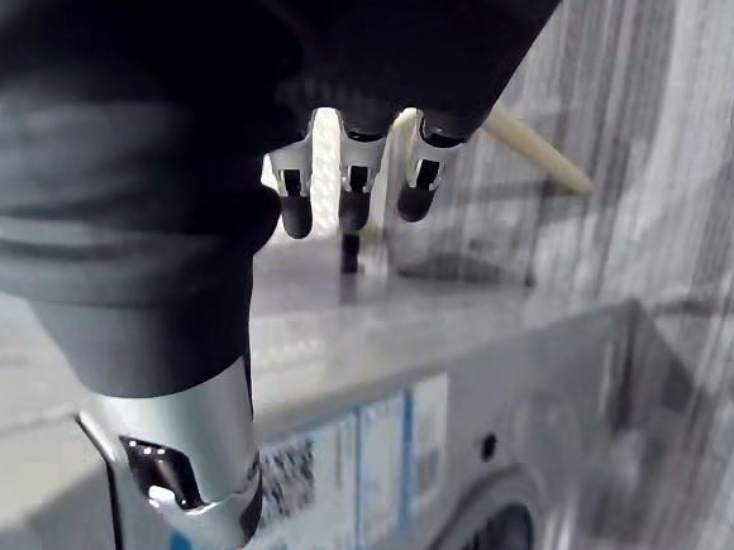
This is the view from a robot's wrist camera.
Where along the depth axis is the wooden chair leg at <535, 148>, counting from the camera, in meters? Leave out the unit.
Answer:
0.433
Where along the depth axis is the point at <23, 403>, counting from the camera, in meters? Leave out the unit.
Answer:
0.160
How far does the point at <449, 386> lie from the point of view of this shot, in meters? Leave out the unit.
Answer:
0.236
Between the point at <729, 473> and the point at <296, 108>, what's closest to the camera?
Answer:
point at <296, 108>
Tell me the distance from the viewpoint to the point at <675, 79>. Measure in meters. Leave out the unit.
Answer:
0.518
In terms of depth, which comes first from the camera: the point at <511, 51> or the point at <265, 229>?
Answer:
point at <265, 229>
